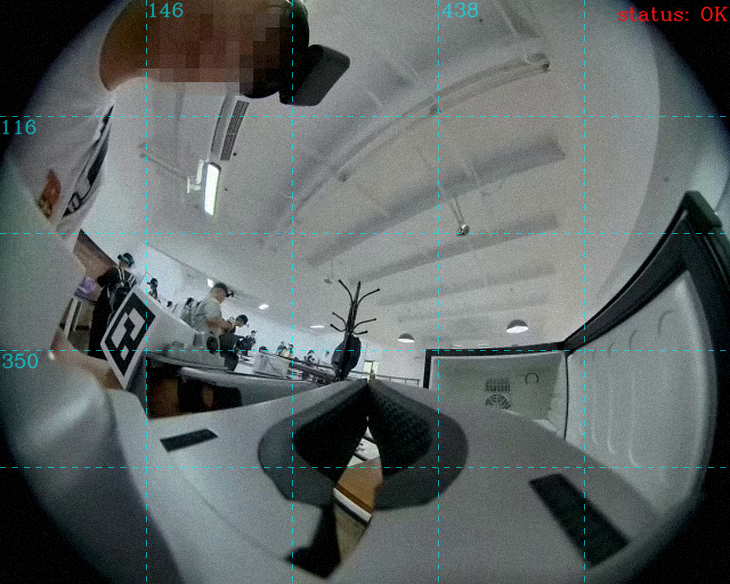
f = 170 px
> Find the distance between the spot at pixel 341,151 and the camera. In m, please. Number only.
2.47
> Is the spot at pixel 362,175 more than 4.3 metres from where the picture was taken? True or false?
false
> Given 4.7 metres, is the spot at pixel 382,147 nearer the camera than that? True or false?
true
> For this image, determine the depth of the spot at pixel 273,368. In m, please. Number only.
2.86
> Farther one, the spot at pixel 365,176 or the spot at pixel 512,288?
spot at pixel 512,288
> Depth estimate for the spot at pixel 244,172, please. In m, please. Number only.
2.86
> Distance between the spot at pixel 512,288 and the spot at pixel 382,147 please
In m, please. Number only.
5.32
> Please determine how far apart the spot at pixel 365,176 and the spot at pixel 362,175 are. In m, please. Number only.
0.07
